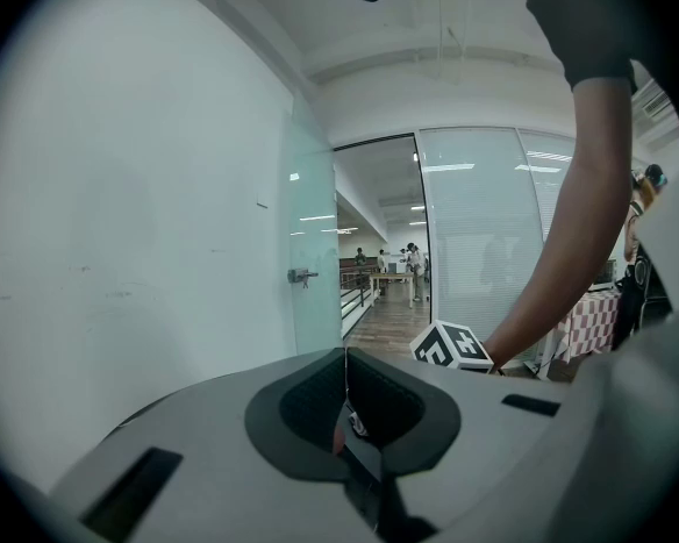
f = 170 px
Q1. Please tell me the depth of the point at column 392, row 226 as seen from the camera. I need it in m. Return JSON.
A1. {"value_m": 2.22}

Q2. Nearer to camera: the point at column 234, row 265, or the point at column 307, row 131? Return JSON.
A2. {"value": "point at column 234, row 265"}

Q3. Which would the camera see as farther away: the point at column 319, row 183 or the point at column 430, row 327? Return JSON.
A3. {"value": "point at column 319, row 183"}

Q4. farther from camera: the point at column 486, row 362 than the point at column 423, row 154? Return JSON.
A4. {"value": false}

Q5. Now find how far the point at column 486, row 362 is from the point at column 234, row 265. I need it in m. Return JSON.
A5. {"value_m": 0.90}

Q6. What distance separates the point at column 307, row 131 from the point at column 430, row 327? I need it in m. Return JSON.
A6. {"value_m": 1.69}

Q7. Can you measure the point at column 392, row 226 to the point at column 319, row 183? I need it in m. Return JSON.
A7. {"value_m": 1.19}

